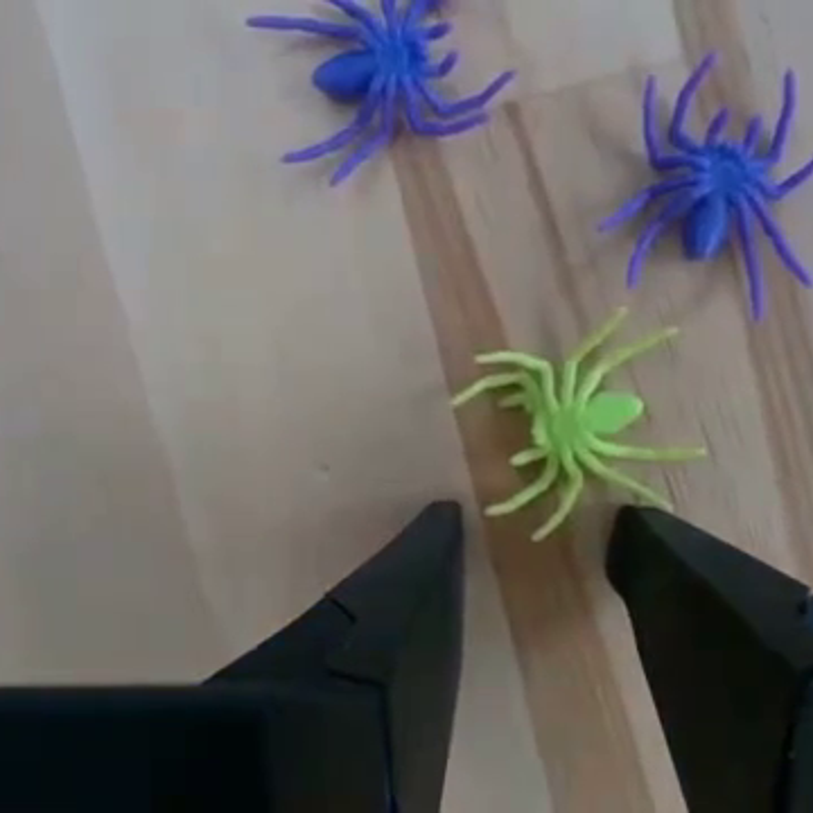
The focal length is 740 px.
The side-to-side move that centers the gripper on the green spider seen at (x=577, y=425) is 0.2 cm right.
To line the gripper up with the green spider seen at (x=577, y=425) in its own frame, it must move 1.6 cm up.
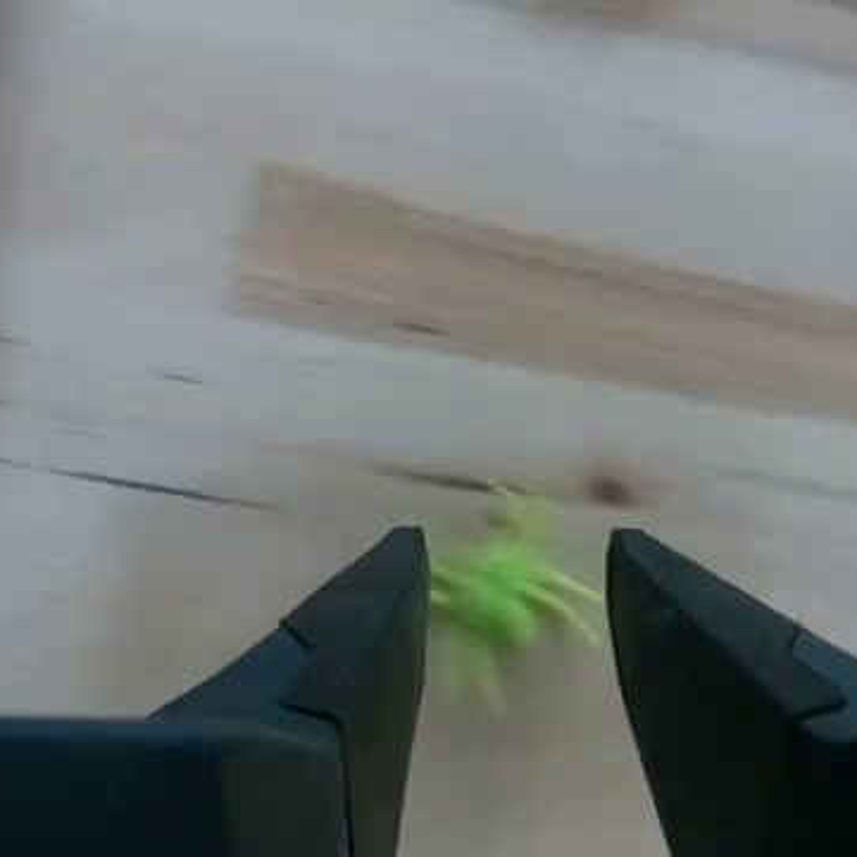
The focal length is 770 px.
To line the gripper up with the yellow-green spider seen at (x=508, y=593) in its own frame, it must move 1.2 cm down.
